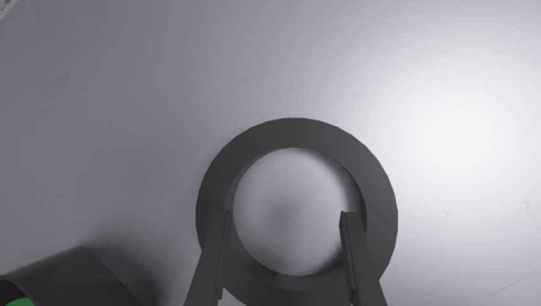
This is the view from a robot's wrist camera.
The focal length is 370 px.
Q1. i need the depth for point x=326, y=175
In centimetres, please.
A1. 21.5

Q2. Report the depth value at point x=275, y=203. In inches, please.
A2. 8.6

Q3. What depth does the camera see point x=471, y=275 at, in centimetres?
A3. 20.5

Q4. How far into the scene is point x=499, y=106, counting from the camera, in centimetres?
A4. 20.3

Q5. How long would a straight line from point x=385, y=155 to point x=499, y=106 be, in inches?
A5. 2.6

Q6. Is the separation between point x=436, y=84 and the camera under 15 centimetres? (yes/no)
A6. no

